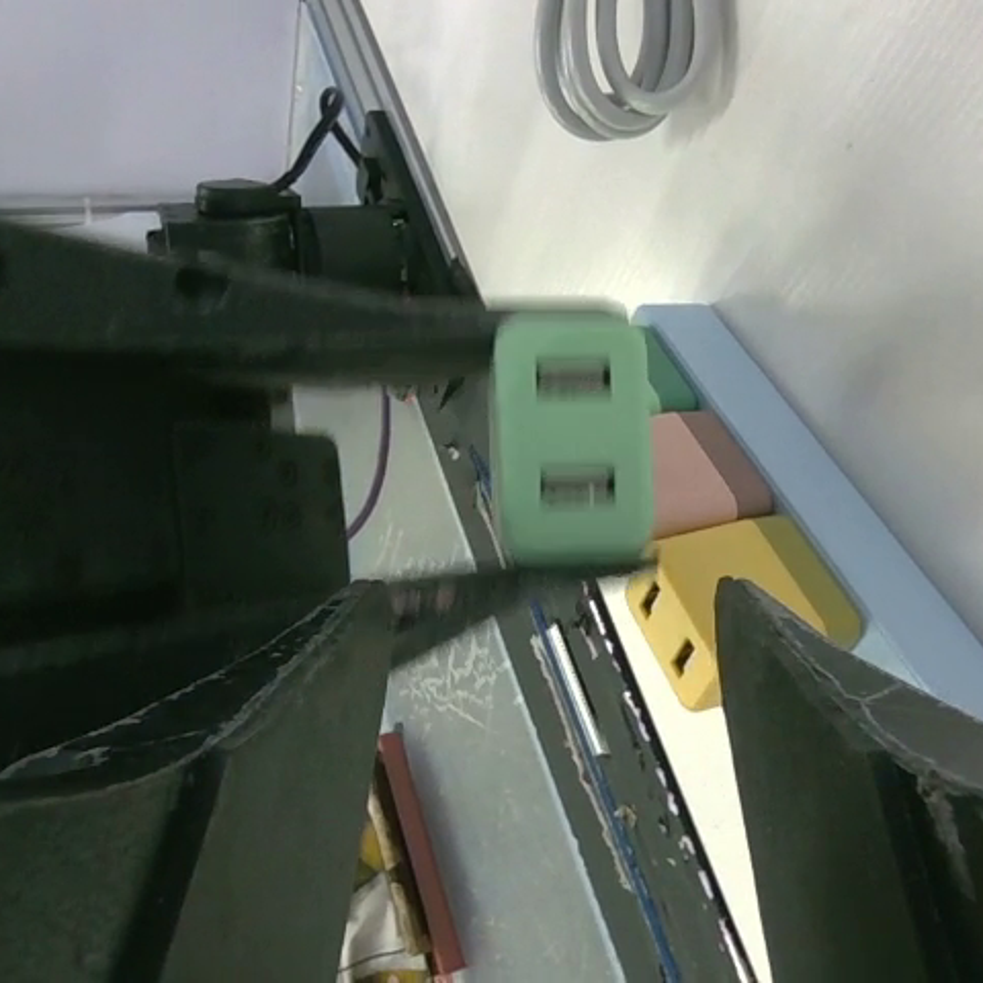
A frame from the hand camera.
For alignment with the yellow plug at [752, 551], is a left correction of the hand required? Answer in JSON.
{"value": false}
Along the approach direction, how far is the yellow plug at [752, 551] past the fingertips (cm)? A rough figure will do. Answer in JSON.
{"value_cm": 5}
